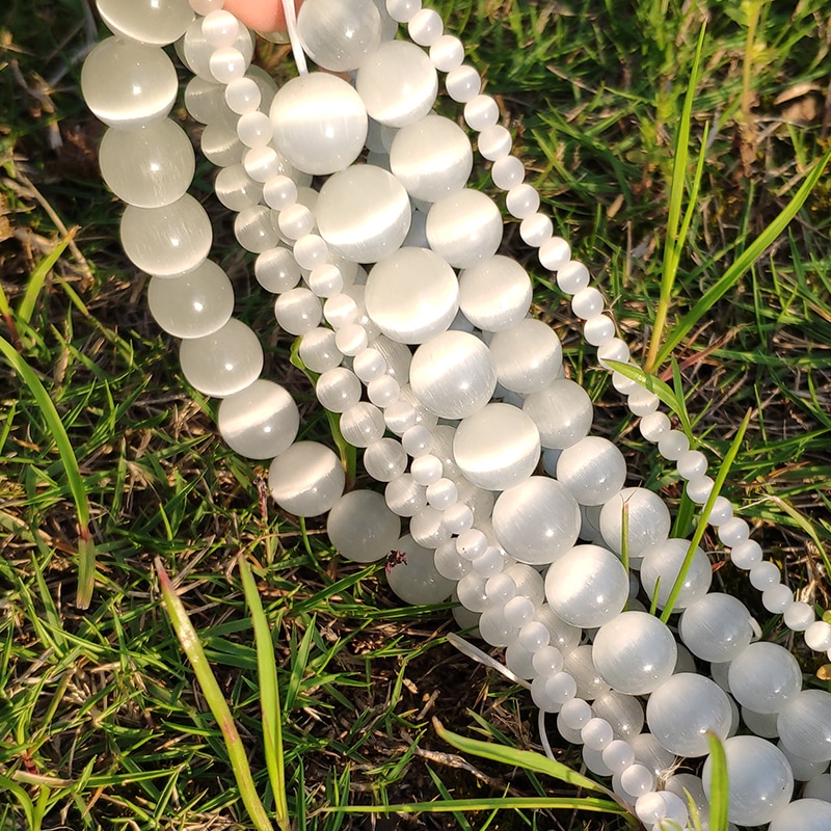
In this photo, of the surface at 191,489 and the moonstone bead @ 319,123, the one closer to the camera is the moonstone bead @ 319,123.
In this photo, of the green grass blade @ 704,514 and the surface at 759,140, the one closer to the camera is the green grass blade @ 704,514.
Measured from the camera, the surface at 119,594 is 21 cm away.
